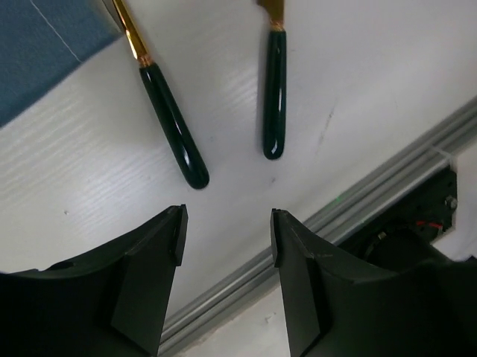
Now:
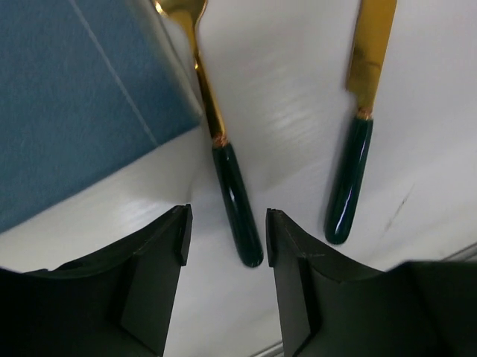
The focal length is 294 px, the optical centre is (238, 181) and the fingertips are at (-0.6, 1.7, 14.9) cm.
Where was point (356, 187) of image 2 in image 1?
[283, 104]
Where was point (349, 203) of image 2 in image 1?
[279, 121]
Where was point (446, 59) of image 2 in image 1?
out of view
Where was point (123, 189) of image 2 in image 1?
[59, 113]
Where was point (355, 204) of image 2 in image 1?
[285, 120]
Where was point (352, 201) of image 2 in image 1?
[281, 118]
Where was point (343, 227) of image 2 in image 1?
[278, 145]
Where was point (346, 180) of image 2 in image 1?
[274, 101]
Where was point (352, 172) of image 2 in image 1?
[278, 90]
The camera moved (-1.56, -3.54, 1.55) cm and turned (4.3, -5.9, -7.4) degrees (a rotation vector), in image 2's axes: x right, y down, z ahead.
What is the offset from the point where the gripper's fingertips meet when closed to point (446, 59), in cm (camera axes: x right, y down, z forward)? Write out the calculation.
In image 1: out of view, so can't triangulate
Depth by eye ≈ 15.1 cm
Right of the camera ≈ 10.9 cm
Down from the camera ≈ -6.4 cm
From the fingertips = (right, down, depth) - fingertips = (10.9, -6.4, 15.1) - (-0.6, 1.7, 14.9) = (11.5, -8.1, 0.2) cm
Is that point where the fingertips would close? no
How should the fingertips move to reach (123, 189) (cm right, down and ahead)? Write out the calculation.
In image 1: (59, 113)
Lens distortion: small
Without the rotation = (59, 113) rotated by (-4.3, 5.9, 7.4) degrees = (109, 120)
Disparity in y = 120 - 189 = -69 px
Pixels from centre = 120 - 181 = -61 px
Depth = (focal length × move down - pixels from centre × move ahead) / disparity = (294 × (-3.54) - (-61) × 1.55) / (-69) = (-1040.76 - (-94.55)) / (-69) = -946.21 / (-69) = 13.7 cm
Right of the camera = (x - centre x) × depth / focal length = (123 - 238) × 13.7 / 294 = -5.4 cm
Down from the camera = (y - centre y) × depth / focal length = (189 - 181) × 13.7 / 294 = 0.4 cm
From the fingertips = (right, down, depth) - fingertips = (-5.4, 0.4, 13.7) - (-0.6, 1.7, 14.9) = (-4.8, -1.3, -1.2) cm
Is that point where the fingertips would close? maybe
